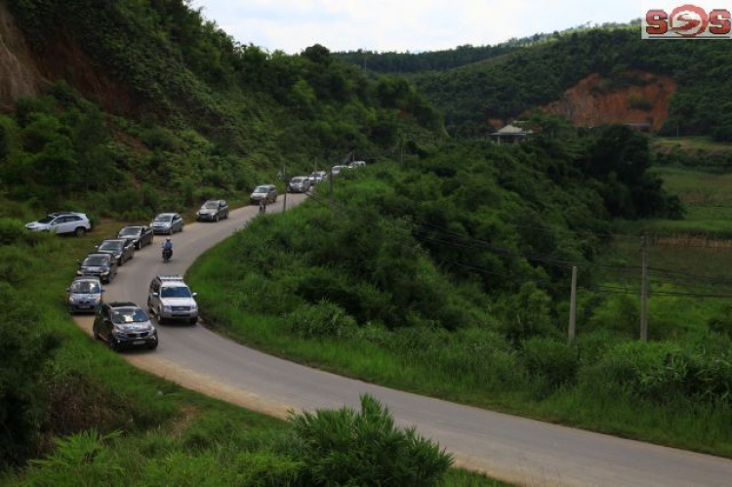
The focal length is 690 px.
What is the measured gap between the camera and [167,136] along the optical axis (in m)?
62.5

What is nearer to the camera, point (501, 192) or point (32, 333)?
point (32, 333)

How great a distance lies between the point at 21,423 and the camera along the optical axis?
14047mm

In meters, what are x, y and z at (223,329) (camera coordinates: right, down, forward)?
(-5.55, 3.33, 26.83)

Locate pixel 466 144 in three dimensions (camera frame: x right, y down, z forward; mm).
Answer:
(11555, -11386, 79812)

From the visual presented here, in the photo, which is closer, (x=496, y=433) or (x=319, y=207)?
(x=496, y=433)

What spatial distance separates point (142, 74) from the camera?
66.8 meters

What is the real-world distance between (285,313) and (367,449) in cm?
1838

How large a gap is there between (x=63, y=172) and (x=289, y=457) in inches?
1595

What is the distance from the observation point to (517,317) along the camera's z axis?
33.0m

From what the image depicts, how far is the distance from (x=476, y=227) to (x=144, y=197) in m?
24.8

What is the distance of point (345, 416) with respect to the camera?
10.0 metres

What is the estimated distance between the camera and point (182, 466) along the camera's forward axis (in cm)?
888

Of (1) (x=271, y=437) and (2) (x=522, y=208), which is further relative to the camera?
(2) (x=522, y=208)

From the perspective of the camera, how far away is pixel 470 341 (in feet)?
87.1

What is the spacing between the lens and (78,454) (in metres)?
9.91

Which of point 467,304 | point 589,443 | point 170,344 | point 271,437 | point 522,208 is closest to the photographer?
point 271,437

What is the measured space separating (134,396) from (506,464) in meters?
9.29

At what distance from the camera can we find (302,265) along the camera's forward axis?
34.7m

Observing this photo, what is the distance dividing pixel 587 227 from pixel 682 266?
1430 cm

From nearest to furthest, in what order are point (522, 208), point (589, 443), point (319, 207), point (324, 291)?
point (589, 443), point (324, 291), point (319, 207), point (522, 208)

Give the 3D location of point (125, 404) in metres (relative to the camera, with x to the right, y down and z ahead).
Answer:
(-5.68, 3.80, 16.31)

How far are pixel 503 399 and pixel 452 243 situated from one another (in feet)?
98.4
